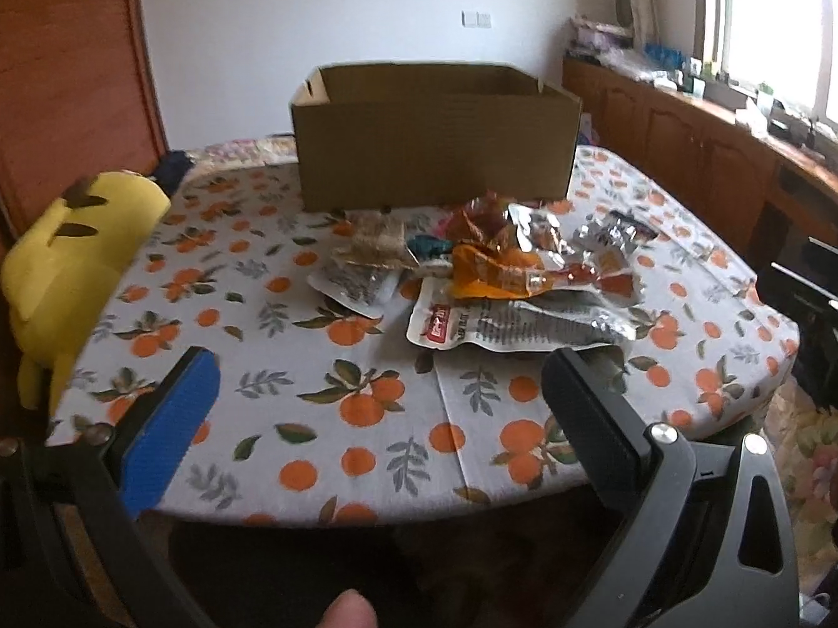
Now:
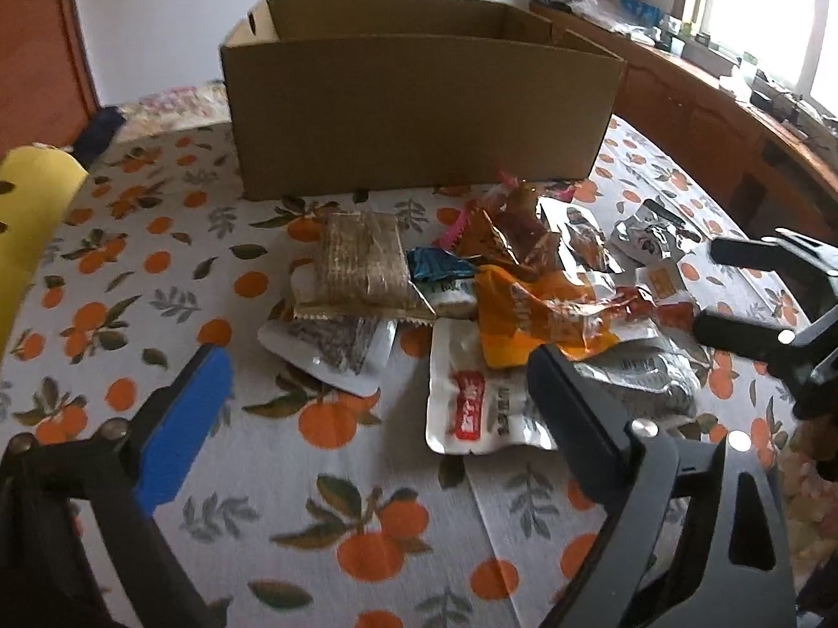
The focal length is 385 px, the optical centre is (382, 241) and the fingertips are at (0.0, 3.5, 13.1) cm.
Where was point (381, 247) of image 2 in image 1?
[389, 229]
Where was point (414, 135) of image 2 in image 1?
[422, 166]
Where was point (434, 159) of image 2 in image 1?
[441, 185]
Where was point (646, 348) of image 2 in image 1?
[584, 302]
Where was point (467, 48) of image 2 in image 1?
[465, 103]
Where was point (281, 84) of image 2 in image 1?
[330, 131]
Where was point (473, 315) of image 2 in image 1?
[450, 275]
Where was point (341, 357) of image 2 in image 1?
[359, 294]
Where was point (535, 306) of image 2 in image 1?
[491, 266]
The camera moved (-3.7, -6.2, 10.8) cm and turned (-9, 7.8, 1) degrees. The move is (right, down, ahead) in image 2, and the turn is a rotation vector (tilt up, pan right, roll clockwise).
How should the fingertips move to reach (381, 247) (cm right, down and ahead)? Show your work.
Same point in image 1: (389, 229)
Lens distortion: small
Corrected for the turn = (389, 229) rotated by (9, -7.8, -1) degrees = (335, 168)
Disparity in y = 168 − 247 = -79 px
Pixels from centre = 168 − 241 = -73 px
Depth = (focal length × move down − pixels from centre × move ahead) / disparity = (385 × (-6.2) − (-73) × 10.8) / (-79) = (-2387 − (-788.4)) / (-79) = -1598.6 / (-79) = 20.2 cm
Right of the camera = (x − centre x) × depth / focal length = (381 − 382) × 20.2 / 385 = -0.1 cm
Down from the camera = (y − centre y) × depth / focal length = (247 − 241) × 20.2 / 385 = 0.3 cm
From the fingertips = (right, down, depth) − fingertips = (-0.1, 0.3, 20.2) − (0.0, 3.5, 13.1) = (-0.1, -3.2, 7.1) cm
Between the fingers? no
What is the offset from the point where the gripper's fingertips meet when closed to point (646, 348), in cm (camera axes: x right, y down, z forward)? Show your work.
Same point in image 1: (584, 302)
Lens distortion: too large to triangulate
Estimated depth ≈ 18.0 cm
Right of the camera ≈ 15.5 cm
Down from the camera ≈ 6.3 cm
From the fingertips = (right, down, depth) − fingertips = (15.5, 6.3, 18.0) − (0.0, 3.5, 13.1) = (15.5, 2.8, 4.9) cm
Between the fingers? no
